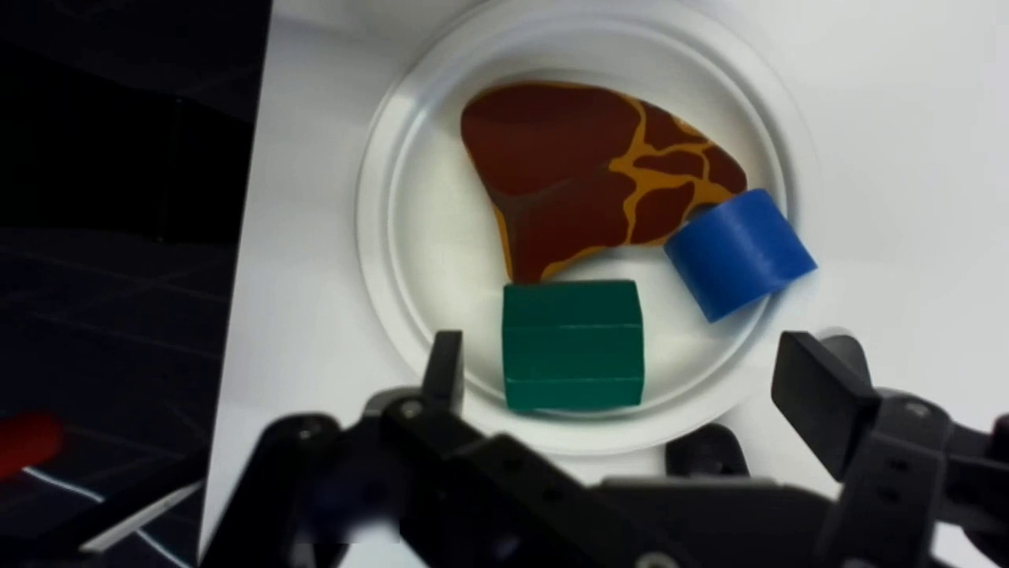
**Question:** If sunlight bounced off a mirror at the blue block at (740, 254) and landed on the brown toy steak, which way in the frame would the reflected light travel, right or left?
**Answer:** left

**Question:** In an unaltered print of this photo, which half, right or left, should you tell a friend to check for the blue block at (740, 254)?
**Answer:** right

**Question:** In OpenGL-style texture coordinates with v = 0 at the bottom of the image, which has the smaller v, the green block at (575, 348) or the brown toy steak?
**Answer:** the green block

